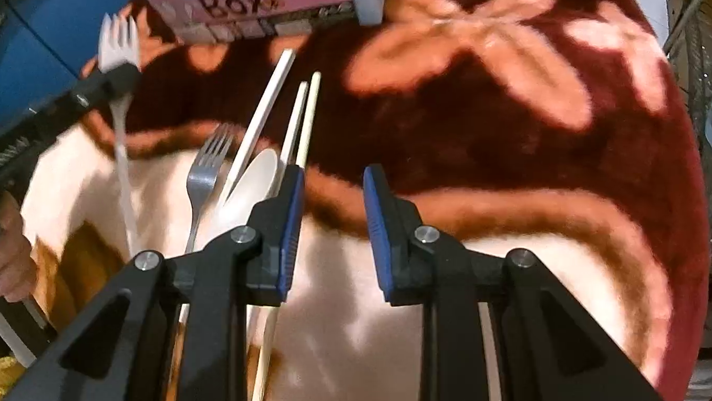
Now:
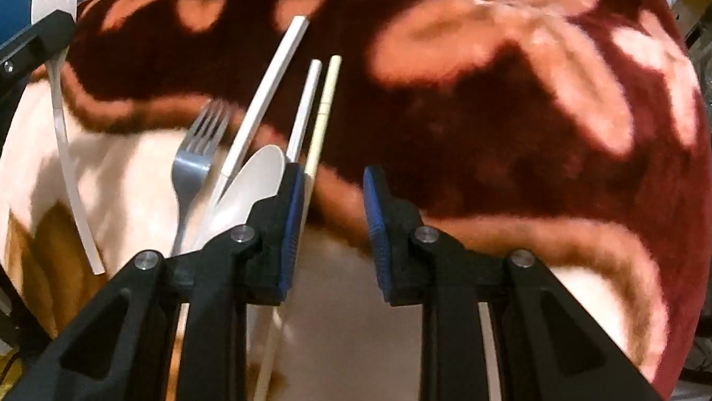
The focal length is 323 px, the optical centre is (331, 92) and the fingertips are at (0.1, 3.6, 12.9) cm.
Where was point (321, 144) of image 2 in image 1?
[307, 147]
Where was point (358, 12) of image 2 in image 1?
[337, 44]
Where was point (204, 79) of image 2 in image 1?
[213, 109]
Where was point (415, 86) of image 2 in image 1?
[383, 94]
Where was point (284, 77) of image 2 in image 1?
[277, 99]
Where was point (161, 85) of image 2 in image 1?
[177, 117]
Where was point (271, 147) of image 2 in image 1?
[266, 153]
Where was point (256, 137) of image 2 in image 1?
[255, 149]
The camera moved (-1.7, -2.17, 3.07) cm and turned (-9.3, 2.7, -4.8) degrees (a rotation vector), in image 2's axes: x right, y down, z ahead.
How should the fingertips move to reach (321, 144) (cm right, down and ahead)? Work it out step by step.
Same point in image 1: (307, 147)
Lens distortion: small
Without the rotation = (307, 147) rotated by (9.3, -2.7, 4.8) degrees = (290, 91)
Shift in y = 91 - 144 = -53 px
Pixels from centre = 91 - 92 = -1 px
Depth = (focal length * move down - pixels from centre * move ahead) / shift = (323 * (-2.17) - (-1) * 3.07) / (-53) = (-700.91 - (-3.07)) / (-53) = -697.84 / (-53) = 13.2 cm
Right of the camera = (x - centre x) * depth / focal length = (321 - 331) * 13.2 / 323 = -0.4 cm
Down from the camera = (y - centre y) * depth / focal length = (144 - 92) * 13.2 / 323 = 2.1 cm
From the fingertips = (right, down, depth) - fingertips = (-0.4, 2.1, 13.2) - (0.1, 3.6, 12.9) = (-0.5, -1.5, 0.3) cm
Between the fingers? maybe
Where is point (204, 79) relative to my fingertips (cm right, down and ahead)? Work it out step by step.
Same point in image 1: (213, 109)
Lens distortion: small
Without the rotation = (213, 109) rotated by (9.3, -2.7, 4.8) degrees = (196, 45)
Shift in y = 45 - 79 = -34 px
Pixels from centre = 45 - 92 = -47 px
Depth = (focal length * move down - pixels from centre * move ahead) / shift = (323 * (-2.17) - (-47) * 3.07) / (-34) = (-700.91 - (-144.29)) / (-34) = -556.62 / (-34) = 16.4 cm
Right of the camera: about -6.8 cm
Down from the camera: about -0.7 cm
From the fingertips = (right, down, depth) - fingertips = (-6.8, -0.7, 16.4) - (0.1, 3.6, 12.9) = (-6.9, -4.3, 3.5) cm
Between the fingers? no
